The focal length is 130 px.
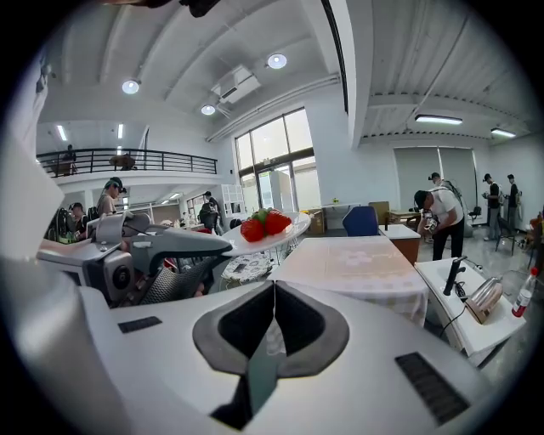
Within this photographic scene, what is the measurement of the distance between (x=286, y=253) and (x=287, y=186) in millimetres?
2500

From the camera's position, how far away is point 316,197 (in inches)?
163.21

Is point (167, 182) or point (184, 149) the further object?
point (184, 149)

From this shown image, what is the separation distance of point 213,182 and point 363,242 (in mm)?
5999

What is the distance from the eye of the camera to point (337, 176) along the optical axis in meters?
3.47

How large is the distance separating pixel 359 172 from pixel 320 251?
3.57 m

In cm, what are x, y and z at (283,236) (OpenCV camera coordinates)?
(1.1, 2.3, 15.3)

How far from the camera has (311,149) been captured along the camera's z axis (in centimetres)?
396.6

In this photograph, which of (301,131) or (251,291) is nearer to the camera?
(251,291)

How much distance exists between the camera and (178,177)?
4220 mm

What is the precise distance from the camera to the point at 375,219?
1.15 metres

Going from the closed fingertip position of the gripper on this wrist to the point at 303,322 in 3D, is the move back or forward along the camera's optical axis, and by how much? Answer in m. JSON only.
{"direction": "back", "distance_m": 0.039}

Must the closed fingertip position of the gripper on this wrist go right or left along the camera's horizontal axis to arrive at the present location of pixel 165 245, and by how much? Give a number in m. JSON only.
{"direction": "left", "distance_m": 0.101}

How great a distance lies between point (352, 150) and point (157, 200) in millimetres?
8353

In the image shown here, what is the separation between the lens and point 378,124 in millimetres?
2135

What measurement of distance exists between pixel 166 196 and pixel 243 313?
739.0 cm

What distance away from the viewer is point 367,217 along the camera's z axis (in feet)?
4.06

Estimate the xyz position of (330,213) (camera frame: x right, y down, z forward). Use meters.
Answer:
(1.659, -0.123, 3.629)

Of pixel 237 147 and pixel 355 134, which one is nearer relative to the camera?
pixel 355 134

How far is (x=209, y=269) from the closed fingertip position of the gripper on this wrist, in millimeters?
79

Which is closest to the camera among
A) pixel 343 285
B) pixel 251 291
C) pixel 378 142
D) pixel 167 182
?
pixel 251 291

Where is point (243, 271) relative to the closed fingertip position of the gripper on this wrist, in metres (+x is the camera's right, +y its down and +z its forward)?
(-0.240, 0.379, 0.866)

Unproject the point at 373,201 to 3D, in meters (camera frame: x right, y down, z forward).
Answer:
(2.798, -0.453, 3.083)

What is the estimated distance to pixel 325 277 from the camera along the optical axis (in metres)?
0.47

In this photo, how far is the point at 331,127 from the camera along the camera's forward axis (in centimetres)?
328.5

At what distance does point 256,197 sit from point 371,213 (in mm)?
4461

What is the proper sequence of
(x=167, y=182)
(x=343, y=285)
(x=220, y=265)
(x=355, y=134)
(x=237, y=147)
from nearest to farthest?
(x=220, y=265) < (x=343, y=285) < (x=355, y=134) < (x=167, y=182) < (x=237, y=147)
